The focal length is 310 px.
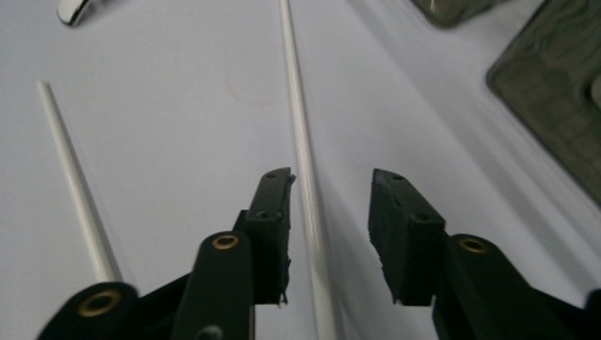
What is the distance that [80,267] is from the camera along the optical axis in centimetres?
13.4

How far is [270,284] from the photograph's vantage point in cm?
7.3

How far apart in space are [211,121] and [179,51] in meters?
0.05

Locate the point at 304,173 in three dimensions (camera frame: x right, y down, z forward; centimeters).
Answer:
(0.2, 0.2, 14.2)

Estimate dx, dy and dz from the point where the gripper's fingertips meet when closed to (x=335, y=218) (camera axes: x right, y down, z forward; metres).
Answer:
(0.006, 0.015, 0.022)

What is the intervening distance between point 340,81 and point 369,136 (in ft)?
0.11

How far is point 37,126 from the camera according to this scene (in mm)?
161

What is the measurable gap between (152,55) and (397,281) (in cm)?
17.1

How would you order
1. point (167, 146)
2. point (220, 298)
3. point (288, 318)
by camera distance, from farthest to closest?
point (167, 146) → point (288, 318) → point (220, 298)

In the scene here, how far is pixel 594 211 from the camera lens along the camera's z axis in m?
0.13

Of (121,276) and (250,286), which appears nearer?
(250,286)

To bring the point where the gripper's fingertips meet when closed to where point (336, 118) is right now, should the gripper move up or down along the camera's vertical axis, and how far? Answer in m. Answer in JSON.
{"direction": "up", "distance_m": 0.032}

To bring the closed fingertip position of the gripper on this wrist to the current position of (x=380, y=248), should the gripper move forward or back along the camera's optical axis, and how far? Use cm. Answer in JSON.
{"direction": "back", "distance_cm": 2.4}

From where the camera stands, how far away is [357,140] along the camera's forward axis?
14.6 centimetres

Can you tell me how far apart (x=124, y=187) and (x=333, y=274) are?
0.346 ft

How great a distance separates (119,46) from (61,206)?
9.5 centimetres

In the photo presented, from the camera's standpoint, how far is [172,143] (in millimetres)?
152

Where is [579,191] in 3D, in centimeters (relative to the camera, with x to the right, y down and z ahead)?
(11.9, 0.9, 13.1)

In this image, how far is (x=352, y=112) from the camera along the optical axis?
0.498 ft

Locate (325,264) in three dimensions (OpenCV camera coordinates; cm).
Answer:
(1.0, 3.9, 12.8)

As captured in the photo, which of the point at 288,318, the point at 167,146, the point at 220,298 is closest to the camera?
the point at 220,298

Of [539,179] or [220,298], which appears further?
[539,179]

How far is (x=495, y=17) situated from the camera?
166mm

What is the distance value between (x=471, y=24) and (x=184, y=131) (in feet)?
0.53

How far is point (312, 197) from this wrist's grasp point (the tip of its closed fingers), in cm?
2.7

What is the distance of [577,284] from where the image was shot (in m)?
0.12

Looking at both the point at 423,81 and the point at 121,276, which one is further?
the point at 423,81
